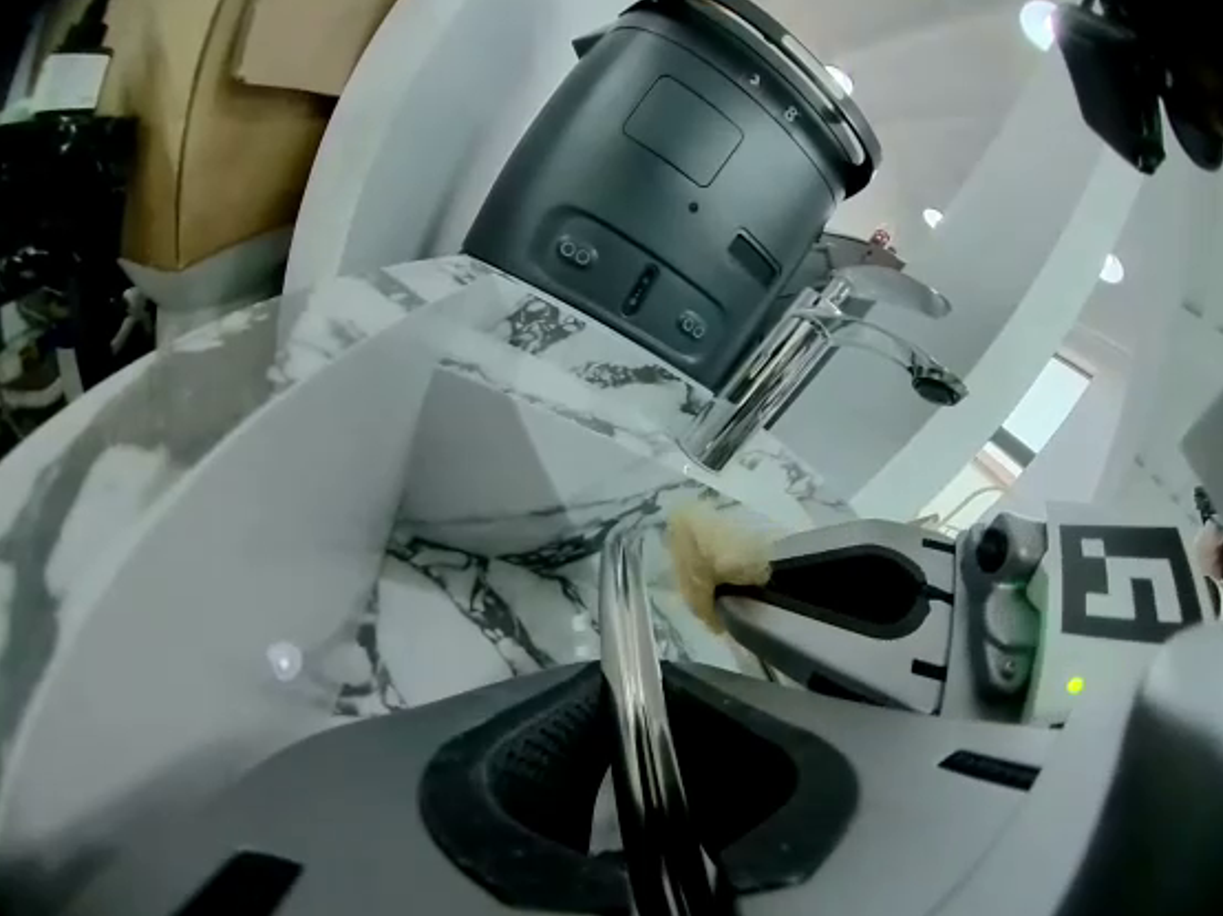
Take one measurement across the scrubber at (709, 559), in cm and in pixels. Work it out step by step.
Actual span ≈ 4.9 cm
Edge pixels: (666, 527), (742, 584)
Apparent span = √((742 - 666)² + (584 - 527)²) = 95 px
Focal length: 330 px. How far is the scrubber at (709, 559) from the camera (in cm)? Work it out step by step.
Depth = focal length · actual span / apparent span = 330 · 4.9 / 95 = 17.0 cm
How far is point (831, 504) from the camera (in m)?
0.37
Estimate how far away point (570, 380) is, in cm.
24.1
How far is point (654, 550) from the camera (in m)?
0.30
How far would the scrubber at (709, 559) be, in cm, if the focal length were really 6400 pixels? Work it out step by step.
Depth = focal length · actual span / apparent span = 6400 · 4.9 / 95 = 330.1 cm
